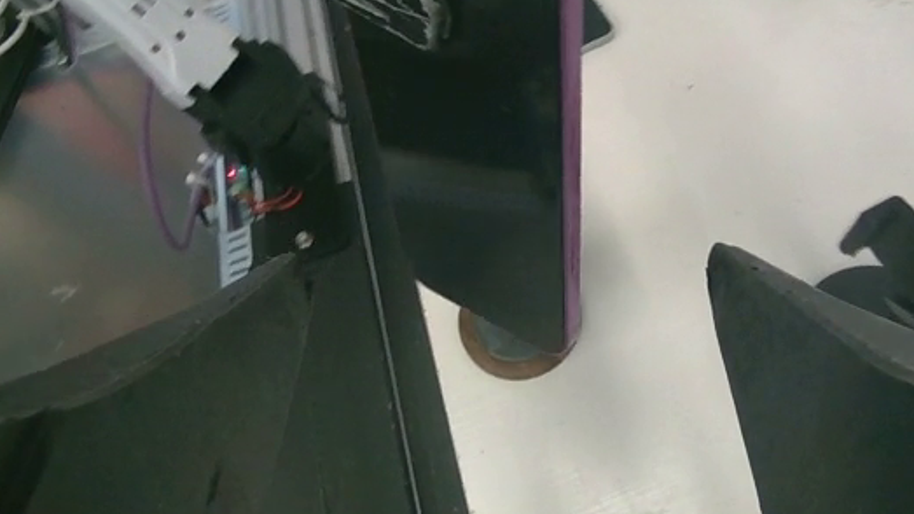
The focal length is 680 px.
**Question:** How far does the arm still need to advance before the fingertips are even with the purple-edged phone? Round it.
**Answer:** 4 cm

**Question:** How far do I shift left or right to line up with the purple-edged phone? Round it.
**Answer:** Left by 1 cm

